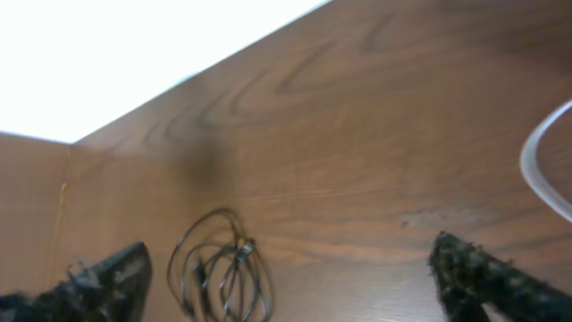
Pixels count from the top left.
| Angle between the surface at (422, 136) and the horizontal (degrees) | 0° |
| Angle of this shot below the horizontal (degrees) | 52° |
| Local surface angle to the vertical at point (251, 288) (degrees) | 90° |
